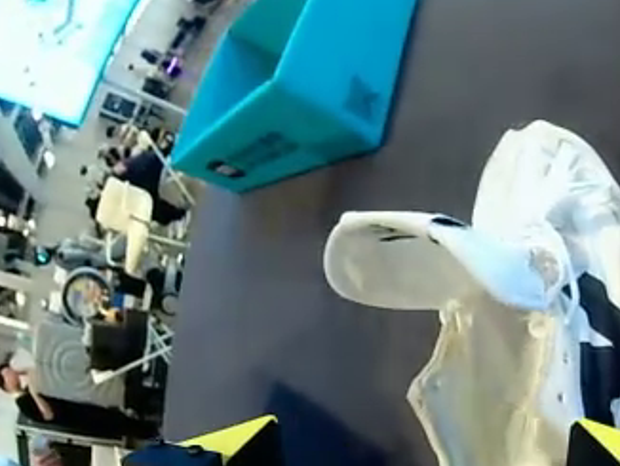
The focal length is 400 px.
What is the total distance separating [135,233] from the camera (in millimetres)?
2678

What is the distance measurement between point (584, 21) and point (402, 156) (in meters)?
0.221

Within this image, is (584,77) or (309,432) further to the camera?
(309,432)

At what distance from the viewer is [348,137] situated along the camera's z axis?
1.356 ft

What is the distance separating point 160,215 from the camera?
11.946ft

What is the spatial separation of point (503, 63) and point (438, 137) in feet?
0.313

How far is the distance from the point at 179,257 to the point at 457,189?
10.830 ft

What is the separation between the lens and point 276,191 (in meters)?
0.588

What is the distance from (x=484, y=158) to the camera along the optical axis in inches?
11.91

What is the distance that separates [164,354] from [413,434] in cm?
284.2

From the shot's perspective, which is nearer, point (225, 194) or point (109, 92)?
point (225, 194)

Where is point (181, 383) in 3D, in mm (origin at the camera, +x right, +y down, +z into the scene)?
(-276, 287, 748)

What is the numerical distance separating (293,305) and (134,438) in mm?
3686

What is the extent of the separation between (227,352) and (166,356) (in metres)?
2.489

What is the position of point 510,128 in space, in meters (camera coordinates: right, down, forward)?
(0.157, -0.090, 0.290)

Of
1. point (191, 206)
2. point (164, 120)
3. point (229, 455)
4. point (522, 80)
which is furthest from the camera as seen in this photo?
point (164, 120)

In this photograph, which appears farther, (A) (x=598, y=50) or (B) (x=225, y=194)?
(B) (x=225, y=194)

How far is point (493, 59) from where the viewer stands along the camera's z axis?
32.7 cm

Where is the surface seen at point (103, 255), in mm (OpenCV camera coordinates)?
(-1776, 133, 3080)

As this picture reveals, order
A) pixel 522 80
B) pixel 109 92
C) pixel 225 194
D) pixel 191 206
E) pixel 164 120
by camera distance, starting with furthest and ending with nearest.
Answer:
pixel 109 92 → pixel 164 120 → pixel 191 206 → pixel 225 194 → pixel 522 80

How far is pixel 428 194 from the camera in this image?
0.341 metres

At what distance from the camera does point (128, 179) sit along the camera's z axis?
136.42 inches

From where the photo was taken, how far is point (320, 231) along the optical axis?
0.462 m
